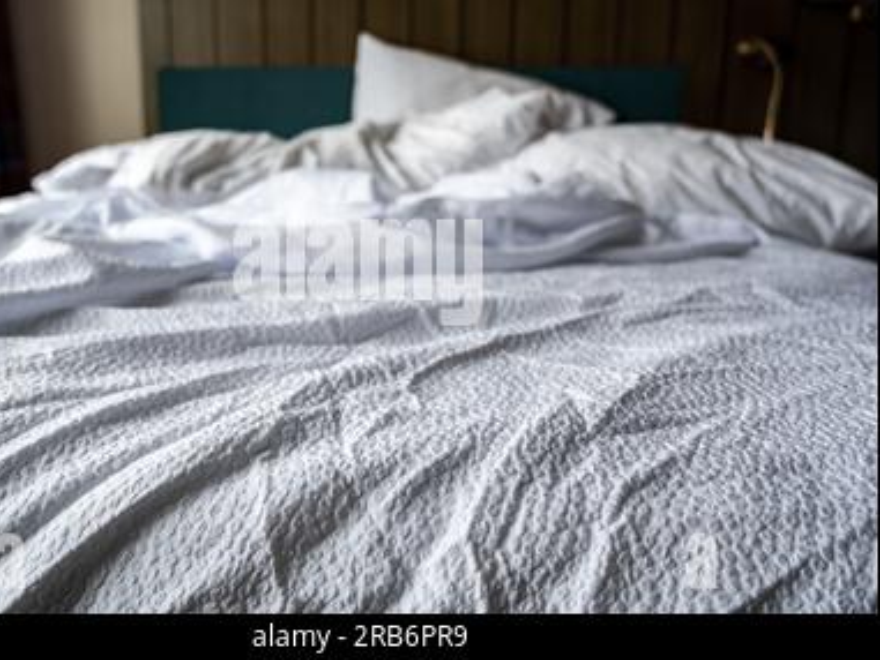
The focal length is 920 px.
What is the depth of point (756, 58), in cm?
209.4
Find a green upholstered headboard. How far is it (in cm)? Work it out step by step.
Location: (336, 91)
Opposite edges: (160, 100), (682, 91)
Span in pixels = sqrt((682 - 160)^2 + (100 - 91)^2) = 522 px
Real span ≈ 131.8 cm
Distance = focal length * real span / span in pixels = 920 * 131.8 / 522 = 232.3 cm
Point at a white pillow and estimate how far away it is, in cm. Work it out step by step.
Location: (444, 86)
Opposite edges: (356, 75), (615, 116)
Span in pixels = sqrt((615 - 356)^2 + (116 - 75)^2) = 262 px
Real span ≈ 64.3 cm
Distance = focal length * real span / span in pixels = 920 * 64.3 / 262 = 225.8 cm
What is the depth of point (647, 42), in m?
2.133
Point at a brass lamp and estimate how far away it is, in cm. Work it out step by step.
Location: (777, 79)
Opposite edges: (758, 38), (774, 139)
Span in pixels = sqrt((774 - 758)^2 + (139 - 38)^2) = 102 px
Real span ≈ 23.3 cm
Distance = focal length * real span / span in pixels = 920 * 23.3 / 102 = 210.2 cm
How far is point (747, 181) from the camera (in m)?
1.747
